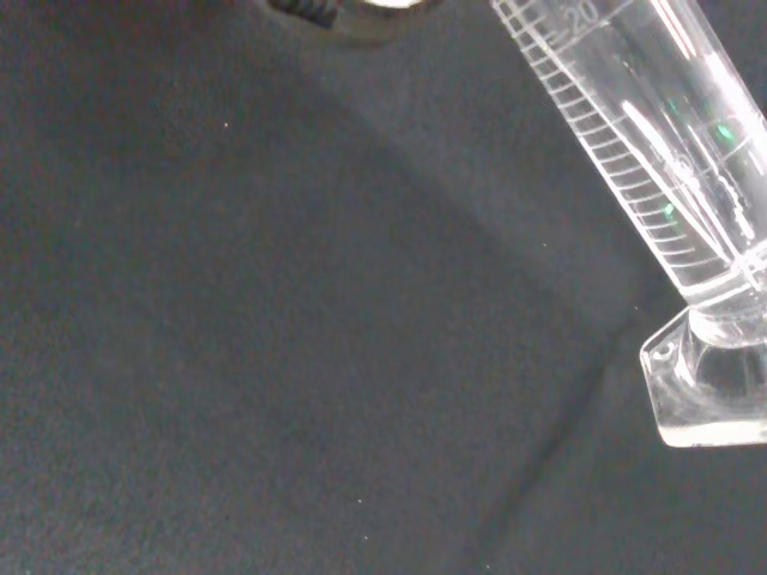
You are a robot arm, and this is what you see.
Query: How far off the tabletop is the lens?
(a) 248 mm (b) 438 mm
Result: a
